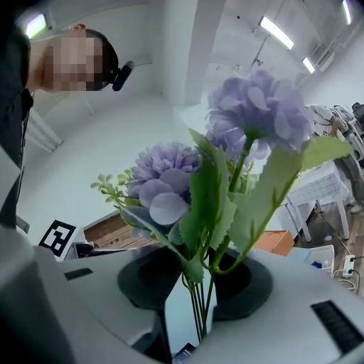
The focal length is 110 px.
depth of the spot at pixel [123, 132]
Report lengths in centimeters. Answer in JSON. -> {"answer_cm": 117.4}
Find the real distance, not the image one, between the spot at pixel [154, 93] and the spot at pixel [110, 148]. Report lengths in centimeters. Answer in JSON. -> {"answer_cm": 119.0}
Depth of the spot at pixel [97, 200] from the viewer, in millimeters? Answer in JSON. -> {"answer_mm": 897}
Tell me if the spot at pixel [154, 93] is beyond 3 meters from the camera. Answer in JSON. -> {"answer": false}
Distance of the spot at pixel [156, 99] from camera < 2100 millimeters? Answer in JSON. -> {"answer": true}
